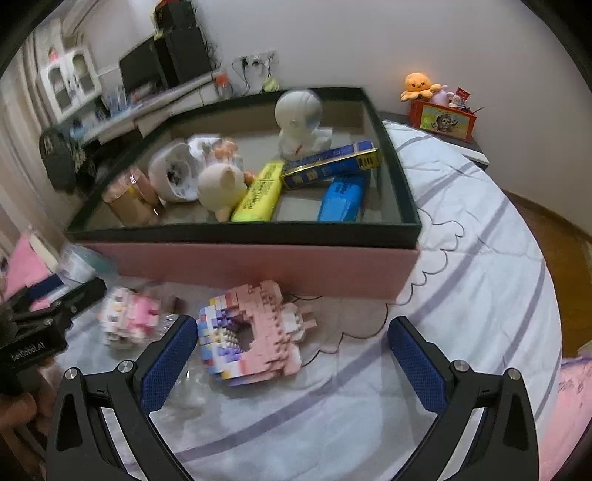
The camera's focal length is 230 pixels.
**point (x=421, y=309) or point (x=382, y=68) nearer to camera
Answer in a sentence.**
Between point (x=421, y=309) and point (x=382, y=68), the one more in the foreground is point (x=421, y=309).

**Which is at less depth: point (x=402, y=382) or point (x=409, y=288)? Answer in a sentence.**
Between point (x=402, y=382) and point (x=409, y=288), the one that comes first in depth is point (x=402, y=382).

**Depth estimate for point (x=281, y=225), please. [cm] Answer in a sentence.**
Measured from the camera, point (x=281, y=225) is 8.9 cm away.

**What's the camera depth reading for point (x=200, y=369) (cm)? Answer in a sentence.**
In camera coordinates, point (x=200, y=369) has a depth of 11.2 cm.

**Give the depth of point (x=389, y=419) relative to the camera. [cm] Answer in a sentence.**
The picture puts point (x=389, y=419) at a depth of 8.2 cm.

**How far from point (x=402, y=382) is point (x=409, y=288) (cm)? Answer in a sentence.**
A straight line from point (x=409, y=288) to point (x=402, y=382) would be 5.6 cm long.

